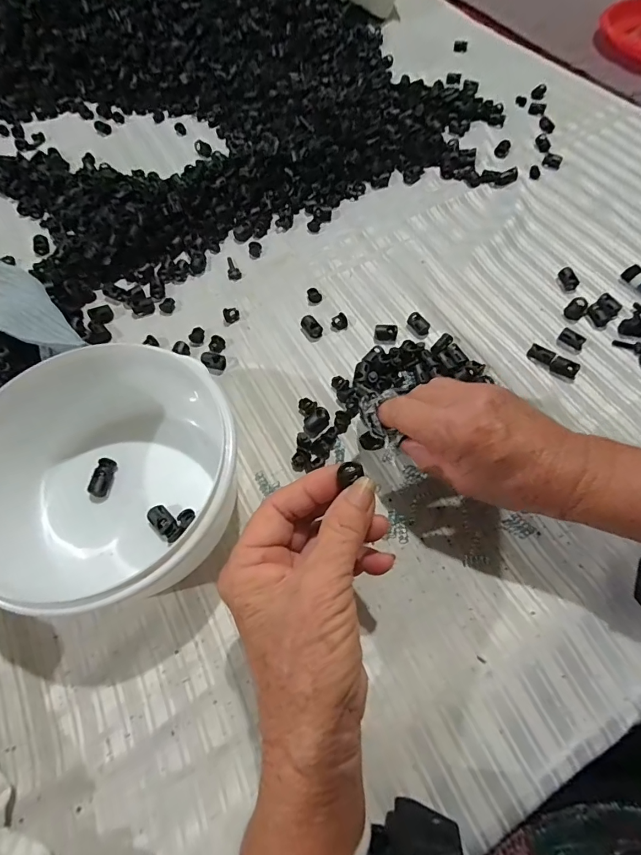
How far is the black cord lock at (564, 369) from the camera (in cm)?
33.8
